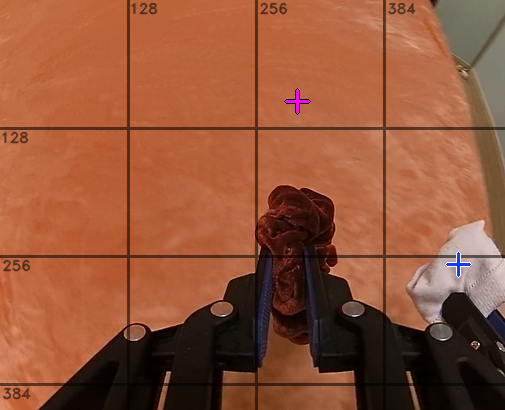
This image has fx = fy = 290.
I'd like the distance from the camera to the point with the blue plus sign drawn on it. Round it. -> 13 cm
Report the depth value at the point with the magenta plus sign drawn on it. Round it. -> 36 cm
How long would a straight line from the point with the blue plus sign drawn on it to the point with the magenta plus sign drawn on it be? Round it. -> 29 cm
